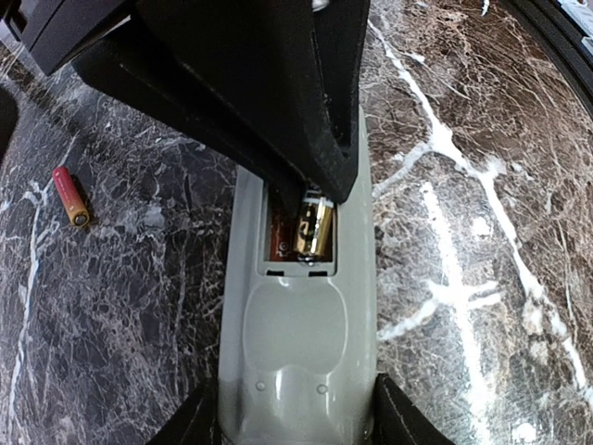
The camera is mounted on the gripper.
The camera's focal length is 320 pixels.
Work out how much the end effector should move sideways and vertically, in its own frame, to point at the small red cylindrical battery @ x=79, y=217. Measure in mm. left by 105 mm, then up by 36 mm
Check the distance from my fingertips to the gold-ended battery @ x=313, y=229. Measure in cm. 5.3 cm
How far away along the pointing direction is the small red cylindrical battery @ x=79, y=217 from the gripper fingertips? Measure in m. 0.058 m
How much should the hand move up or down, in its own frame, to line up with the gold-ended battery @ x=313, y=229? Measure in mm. up by 47 mm
